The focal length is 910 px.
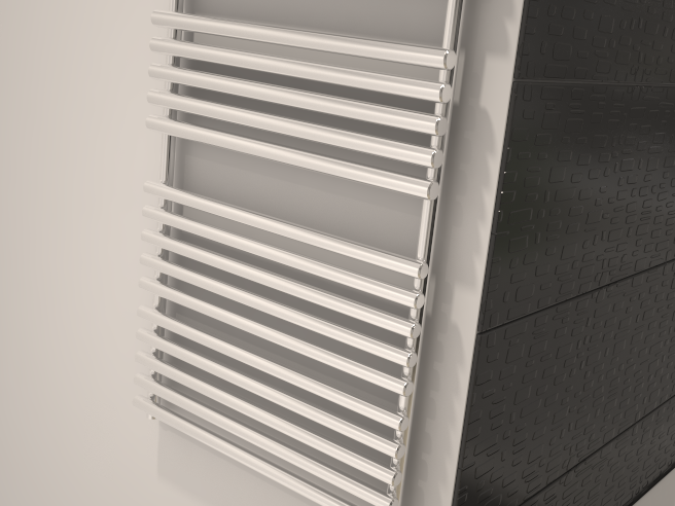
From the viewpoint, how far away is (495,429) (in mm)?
1091

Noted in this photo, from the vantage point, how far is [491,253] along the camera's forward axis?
38.7 inches

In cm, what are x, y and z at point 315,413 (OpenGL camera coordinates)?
(-3, -20, -112)

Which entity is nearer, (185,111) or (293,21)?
(293,21)

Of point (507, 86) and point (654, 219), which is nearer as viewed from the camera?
point (507, 86)

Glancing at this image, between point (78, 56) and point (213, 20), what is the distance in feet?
1.18

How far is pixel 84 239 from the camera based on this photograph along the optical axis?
4.81 ft

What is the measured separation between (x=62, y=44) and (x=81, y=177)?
206mm

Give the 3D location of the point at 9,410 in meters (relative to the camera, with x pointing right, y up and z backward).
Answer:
(-0.59, -0.28, -1.68)

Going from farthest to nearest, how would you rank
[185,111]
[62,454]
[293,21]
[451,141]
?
[62,454], [185,111], [293,21], [451,141]

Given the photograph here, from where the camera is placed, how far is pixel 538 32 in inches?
37.2

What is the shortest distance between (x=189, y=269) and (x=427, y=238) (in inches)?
15.3

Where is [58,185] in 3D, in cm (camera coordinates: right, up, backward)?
(-45, 11, -149)

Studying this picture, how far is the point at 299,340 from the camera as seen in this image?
112 centimetres

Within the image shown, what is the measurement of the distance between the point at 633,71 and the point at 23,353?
112cm

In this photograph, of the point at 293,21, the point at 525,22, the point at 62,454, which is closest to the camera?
the point at 525,22

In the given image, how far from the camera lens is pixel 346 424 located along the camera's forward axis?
1088 mm

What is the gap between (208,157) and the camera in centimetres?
125

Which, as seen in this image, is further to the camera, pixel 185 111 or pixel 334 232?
pixel 185 111

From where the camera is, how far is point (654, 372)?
4.97 ft

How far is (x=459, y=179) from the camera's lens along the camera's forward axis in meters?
0.99

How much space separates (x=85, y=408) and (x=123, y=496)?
16 centimetres

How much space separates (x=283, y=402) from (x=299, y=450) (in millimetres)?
66
